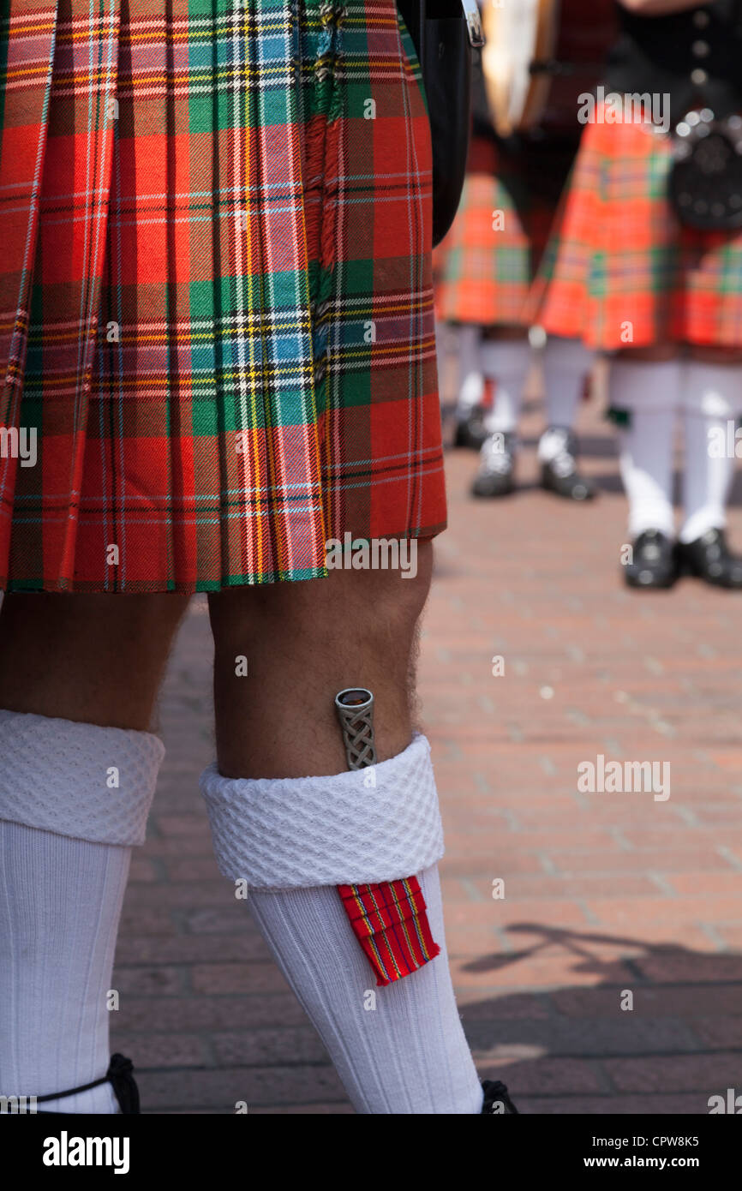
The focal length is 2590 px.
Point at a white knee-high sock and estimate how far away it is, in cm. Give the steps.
Location: (323, 936)
Endpoints: (295, 779), (427, 1111)
Span in the image = sqrt((427 - 295)^2 + (1111 - 779)^2) = 357 px
Physical span ≈ 21.1 cm
Depth = focal length * physical span / span in the image = 2590 * 21.1 / 357 = 153.1 cm
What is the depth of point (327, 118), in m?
1.450
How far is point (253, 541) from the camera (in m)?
1.451
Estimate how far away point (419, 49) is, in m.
1.524
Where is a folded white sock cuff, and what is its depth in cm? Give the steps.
Location: (327, 823)
Endpoints: (213, 835), (439, 816)
Span in the image = sqrt((439 - 213)^2 + (835 - 816)^2) = 227 px
Physical span ≈ 13.3 cm
Depth = focal length * physical span / span in the image = 2590 * 13.3 / 227 = 151.7 cm
